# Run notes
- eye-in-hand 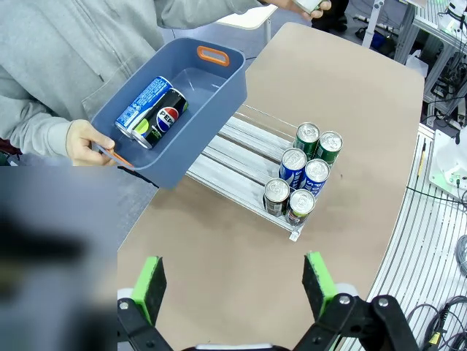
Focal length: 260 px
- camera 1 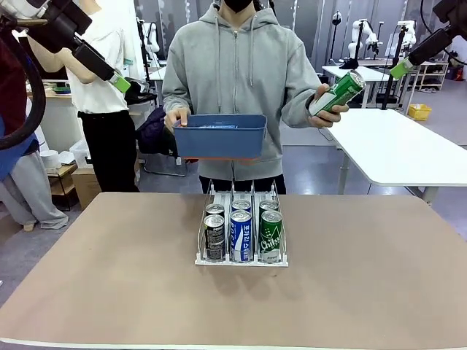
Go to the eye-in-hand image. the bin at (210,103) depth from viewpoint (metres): 0.447
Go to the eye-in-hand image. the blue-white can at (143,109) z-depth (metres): 0.497
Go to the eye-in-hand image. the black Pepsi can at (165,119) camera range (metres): 0.498
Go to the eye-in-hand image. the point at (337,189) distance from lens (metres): 0.636
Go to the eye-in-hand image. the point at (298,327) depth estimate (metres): 0.516
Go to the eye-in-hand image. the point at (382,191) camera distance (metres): 0.619
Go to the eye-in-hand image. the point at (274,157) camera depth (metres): 0.680
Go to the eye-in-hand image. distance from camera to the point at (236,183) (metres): 0.663
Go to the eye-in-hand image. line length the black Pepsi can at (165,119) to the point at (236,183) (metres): 0.253
